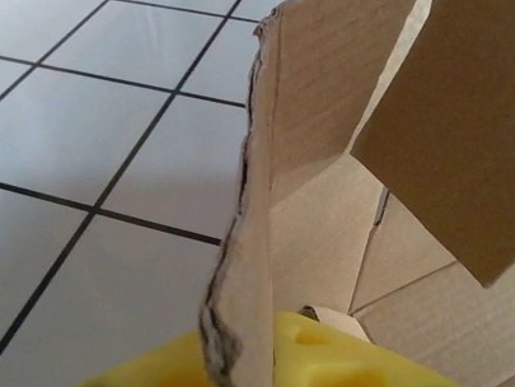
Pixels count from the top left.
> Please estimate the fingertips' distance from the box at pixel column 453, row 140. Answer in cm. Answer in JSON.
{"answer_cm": 5.9}
